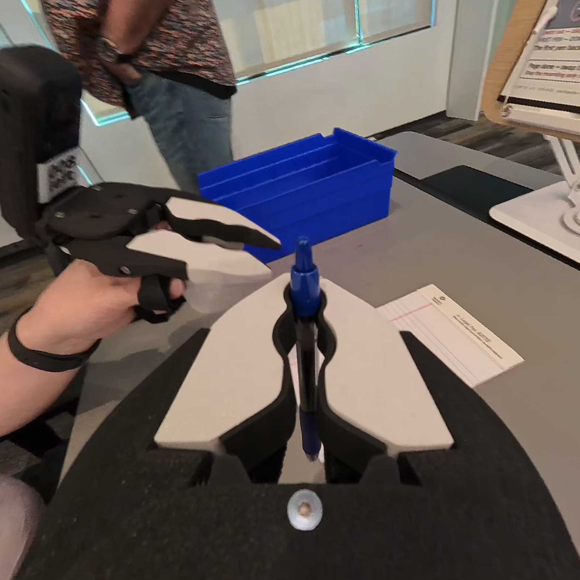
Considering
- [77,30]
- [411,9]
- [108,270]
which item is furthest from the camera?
[411,9]

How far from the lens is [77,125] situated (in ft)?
0.649

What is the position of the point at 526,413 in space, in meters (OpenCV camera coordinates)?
(0.191, 0.101, 0.222)

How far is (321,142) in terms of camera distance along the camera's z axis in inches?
22.93

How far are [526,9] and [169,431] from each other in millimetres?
523

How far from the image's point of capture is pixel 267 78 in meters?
2.529

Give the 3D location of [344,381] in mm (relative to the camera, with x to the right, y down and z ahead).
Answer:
(14, 24, 75)

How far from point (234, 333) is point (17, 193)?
19.5 centimetres

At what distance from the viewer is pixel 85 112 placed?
2.322 metres

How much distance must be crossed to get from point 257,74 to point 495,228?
109.03 inches

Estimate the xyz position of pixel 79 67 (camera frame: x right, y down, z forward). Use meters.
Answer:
(-0.536, -0.567, 0.829)

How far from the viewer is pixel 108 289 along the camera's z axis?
0.736 feet

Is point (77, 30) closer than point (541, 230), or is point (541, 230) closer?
point (541, 230)

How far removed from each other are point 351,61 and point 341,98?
27.1cm

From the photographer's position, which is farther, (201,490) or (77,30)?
(77,30)

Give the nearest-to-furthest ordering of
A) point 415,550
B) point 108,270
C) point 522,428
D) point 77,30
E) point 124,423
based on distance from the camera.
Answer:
1. point 415,550
2. point 124,423
3. point 108,270
4. point 522,428
5. point 77,30

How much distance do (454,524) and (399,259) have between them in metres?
0.390

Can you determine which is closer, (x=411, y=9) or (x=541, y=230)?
(x=541, y=230)

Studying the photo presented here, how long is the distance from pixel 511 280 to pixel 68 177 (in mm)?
426

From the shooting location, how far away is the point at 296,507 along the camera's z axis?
0.048 metres

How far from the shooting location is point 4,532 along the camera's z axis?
27.3 cm

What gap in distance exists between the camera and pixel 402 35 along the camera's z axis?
2.649 meters

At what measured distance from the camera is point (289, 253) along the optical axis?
1.552 ft
